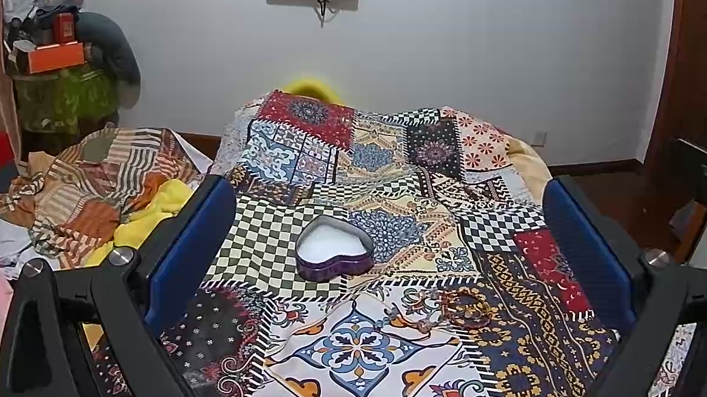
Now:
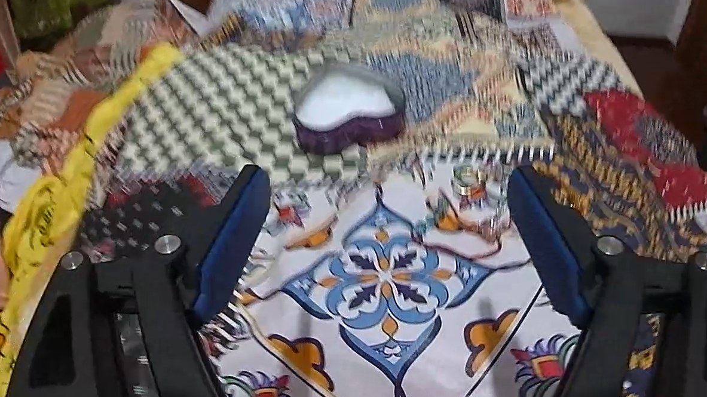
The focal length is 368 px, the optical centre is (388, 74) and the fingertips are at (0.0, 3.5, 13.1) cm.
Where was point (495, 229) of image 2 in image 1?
[427, 326]
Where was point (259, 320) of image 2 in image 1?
[278, 372]
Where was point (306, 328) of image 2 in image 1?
[309, 374]
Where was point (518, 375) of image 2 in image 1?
out of view
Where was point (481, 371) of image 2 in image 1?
[411, 395]
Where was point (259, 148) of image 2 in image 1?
[271, 274]
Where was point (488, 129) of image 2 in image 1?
[431, 266]
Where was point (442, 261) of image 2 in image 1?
[392, 341]
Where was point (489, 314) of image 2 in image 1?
[418, 367]
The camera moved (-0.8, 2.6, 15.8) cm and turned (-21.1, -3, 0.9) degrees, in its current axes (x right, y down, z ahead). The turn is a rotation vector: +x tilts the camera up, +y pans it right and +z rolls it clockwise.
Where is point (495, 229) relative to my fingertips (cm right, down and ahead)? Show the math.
Match in image 1: (427, 326)
Lens distortion: too large to triangulate
Depth by eye ≈ 21.2 cm
Right of the camera ≈ 6.8 cm
Down from the camera ≈ 9.9 cm
Offset = (right, down, depth) - fingertips = (6.8, 9.9, 21.2) - (0.0, 3.5, 13.1) = (6.8, 6.4, 8.1) cm
If I closed now, would that point be between the fingertips? no
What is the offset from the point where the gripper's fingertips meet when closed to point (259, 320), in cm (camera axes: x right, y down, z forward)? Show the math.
Match in image 1: (278, 372)
Lens distortion: too large to triangulate
Depth by eye ≈ 16.0 cm
Right of the camera ≈ -7.1 cm
Down from the camera ≈ 13.6 cm
Offset = (right, down, depth) - fingertips = (-7.1, 13.6, 16.0) - (0.0, 3.5, 13.1) = (-7.1, 10.1, 2.9) cm
If I closed now, would that point be between the fingertips? no
